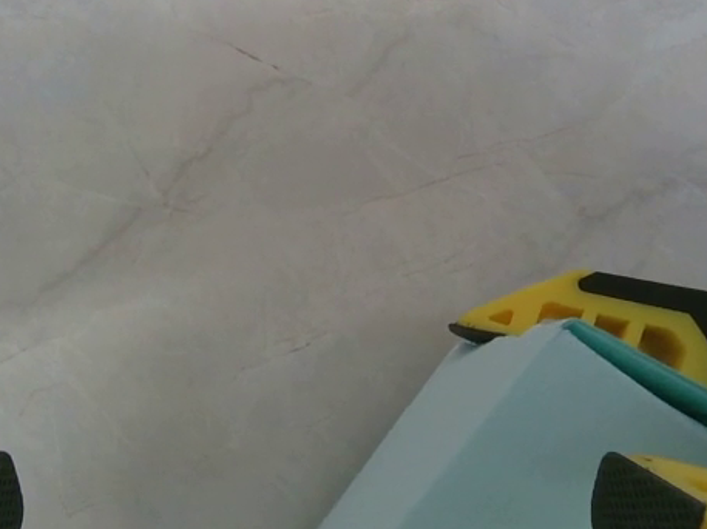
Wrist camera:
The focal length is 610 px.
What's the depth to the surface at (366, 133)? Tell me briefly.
It's about 24.4 centimetres away.

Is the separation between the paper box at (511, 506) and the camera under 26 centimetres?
Yes.

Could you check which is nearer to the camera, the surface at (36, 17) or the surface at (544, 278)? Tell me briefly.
The surface at (36, 17), it seems.

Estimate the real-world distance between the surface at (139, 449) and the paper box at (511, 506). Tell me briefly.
Around 13.1 centimetres, point to point.

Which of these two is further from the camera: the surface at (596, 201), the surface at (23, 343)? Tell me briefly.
The surface at (596, 201) is farther.

